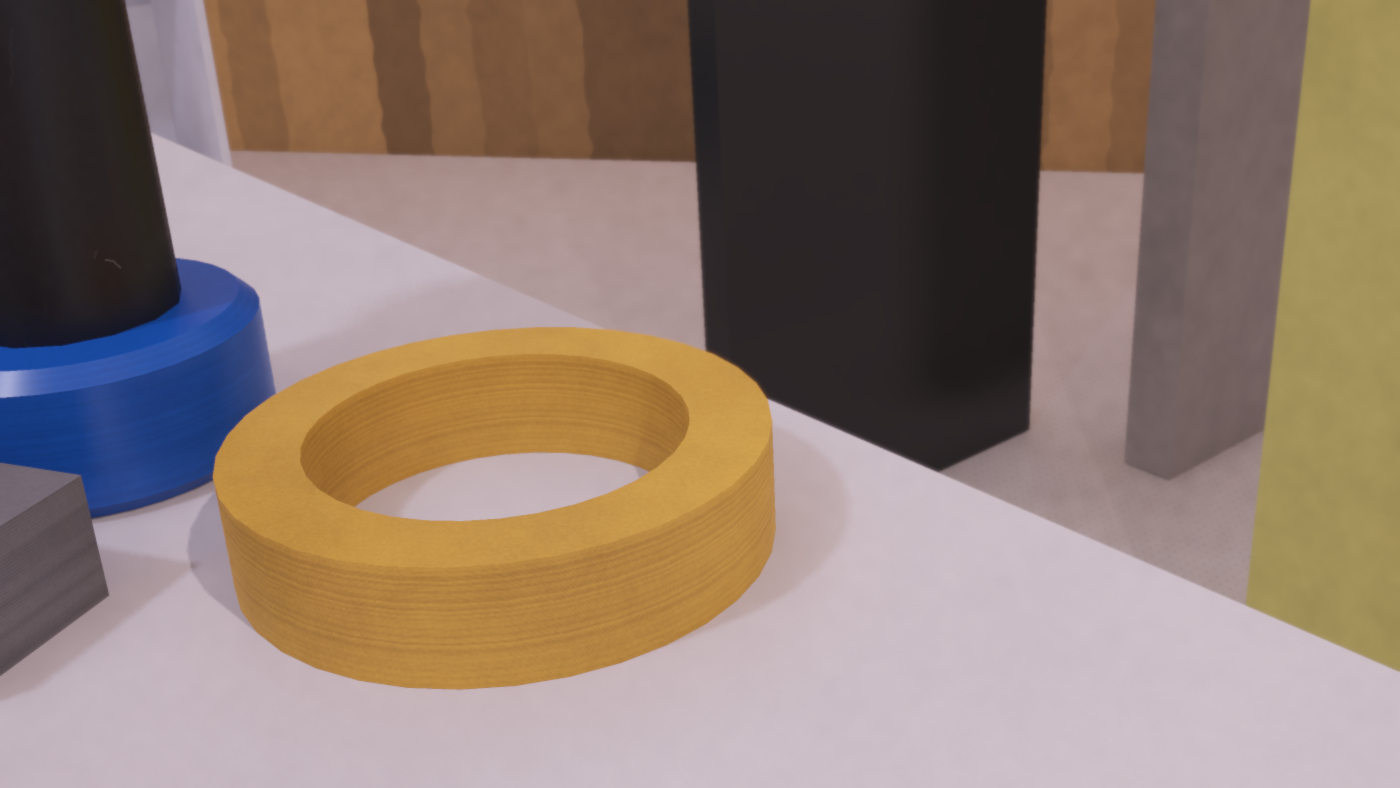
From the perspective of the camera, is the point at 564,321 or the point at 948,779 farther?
the point at 564,321

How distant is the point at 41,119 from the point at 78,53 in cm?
1.5

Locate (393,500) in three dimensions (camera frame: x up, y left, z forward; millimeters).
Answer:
(-23, 65, 331)

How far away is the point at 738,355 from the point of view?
1.915 m

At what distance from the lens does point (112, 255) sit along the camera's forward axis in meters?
0.327

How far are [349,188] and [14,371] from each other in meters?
3.575

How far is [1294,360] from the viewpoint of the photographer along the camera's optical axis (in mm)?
1381

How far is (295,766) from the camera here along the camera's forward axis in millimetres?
248

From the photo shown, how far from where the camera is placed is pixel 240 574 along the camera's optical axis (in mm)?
284

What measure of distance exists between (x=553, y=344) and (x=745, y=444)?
0.069 metres

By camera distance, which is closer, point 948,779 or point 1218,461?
point 948,779

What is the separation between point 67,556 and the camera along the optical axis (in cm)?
28.9

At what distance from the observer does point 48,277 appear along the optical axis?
0.322 meters

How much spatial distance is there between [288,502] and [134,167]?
0.313 feet

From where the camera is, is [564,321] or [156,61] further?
[156,61]

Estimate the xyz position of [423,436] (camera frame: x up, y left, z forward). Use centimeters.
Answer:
(-0.9, 6.1, 34.0)

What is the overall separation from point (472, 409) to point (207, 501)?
0.060 metres

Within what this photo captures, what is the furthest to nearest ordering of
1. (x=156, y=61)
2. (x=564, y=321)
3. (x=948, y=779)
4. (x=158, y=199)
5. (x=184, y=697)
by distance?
(x=156, y=61) → (x=564, y=321) → (x=158, y=199) → (x=184, y=697) → (x=948, y=779)

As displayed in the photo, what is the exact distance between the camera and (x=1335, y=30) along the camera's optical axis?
1261mm

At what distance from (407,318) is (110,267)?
0.372ft

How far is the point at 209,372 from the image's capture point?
333 millimetres

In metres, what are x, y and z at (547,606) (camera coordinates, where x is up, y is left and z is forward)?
(-0.036, 0.026, 0.261)

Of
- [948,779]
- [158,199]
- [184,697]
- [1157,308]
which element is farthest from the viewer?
[1157,308]
